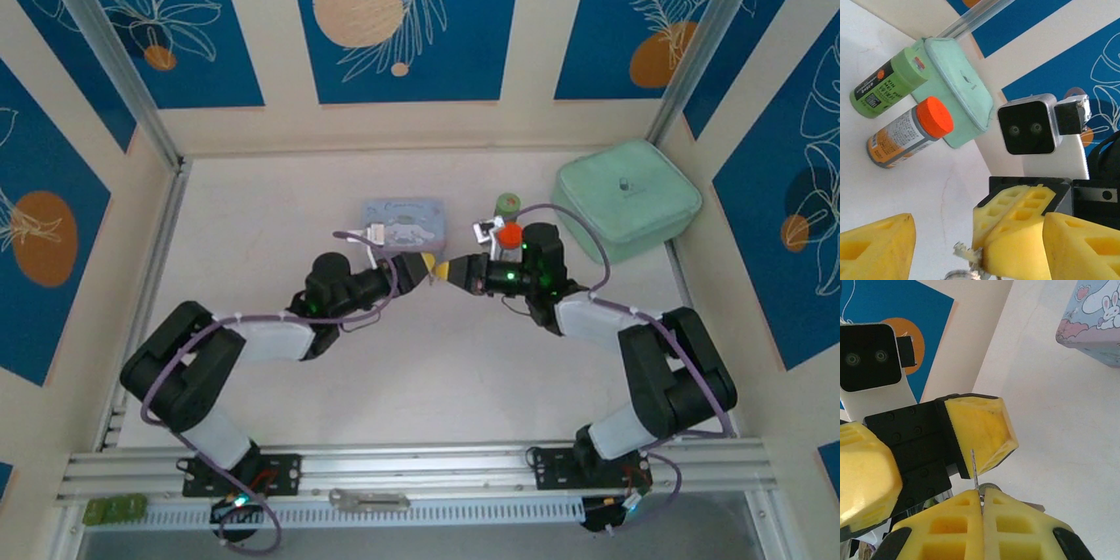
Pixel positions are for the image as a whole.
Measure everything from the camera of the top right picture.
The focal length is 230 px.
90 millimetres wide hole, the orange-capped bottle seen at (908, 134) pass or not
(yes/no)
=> yes
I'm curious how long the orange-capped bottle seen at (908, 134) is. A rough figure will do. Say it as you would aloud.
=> one hundred eighteen millimetres
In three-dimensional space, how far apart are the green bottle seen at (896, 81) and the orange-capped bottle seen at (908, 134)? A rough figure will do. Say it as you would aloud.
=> seventy-three millimetres
